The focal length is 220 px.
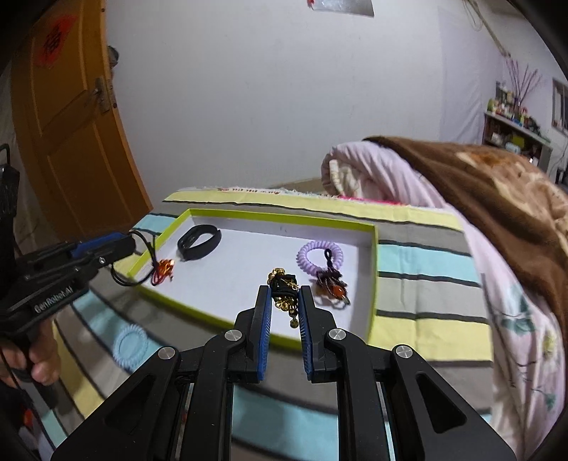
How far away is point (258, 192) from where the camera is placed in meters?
0.397

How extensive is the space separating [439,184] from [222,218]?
1.544ft

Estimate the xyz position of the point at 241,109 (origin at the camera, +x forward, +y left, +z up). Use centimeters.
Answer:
(101.8, 21.8, 69.3)

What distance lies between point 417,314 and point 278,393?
149mm

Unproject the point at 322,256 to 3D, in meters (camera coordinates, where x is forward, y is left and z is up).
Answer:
(0.254, -0.048, -0.021)

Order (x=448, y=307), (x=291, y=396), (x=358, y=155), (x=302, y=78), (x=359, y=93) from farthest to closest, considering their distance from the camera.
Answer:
(x=359, y=93), (x=302, y=78), (x=358, y=155), (x=448, y=307), (x=291, y=396)

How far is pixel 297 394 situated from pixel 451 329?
158 millimetres

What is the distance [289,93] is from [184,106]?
0.577m

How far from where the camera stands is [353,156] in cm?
54.0

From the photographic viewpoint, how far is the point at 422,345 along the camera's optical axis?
0.492 feet

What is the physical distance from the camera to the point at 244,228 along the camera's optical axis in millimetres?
308

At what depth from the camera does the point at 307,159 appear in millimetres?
1254

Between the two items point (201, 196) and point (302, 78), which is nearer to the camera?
point (201, 196)

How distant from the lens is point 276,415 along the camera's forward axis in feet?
0.426

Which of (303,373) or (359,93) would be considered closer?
(303,373)

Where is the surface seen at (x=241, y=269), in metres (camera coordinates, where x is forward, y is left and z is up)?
(0.254, 0.048, -0.037)

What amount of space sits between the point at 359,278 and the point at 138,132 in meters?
1.365

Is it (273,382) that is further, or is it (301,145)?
(301,145)

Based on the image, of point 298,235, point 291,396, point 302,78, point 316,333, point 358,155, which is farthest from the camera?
point 302,78

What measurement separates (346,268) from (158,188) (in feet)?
4.456

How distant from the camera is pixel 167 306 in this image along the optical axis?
0.725 feet

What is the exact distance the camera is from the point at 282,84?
95.2cm

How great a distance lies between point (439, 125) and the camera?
3.792 feet
